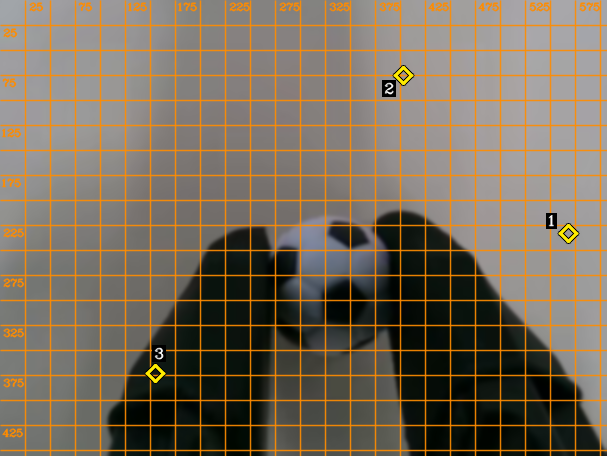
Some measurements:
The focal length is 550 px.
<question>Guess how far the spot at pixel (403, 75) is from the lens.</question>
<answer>~5.1 inches</answer>
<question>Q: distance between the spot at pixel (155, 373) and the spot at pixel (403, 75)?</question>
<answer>~3.8 inches</answer>
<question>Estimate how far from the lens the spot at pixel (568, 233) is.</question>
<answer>~4.5 inches</answer>
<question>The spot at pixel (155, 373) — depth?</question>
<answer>~2.5 inches</answer>
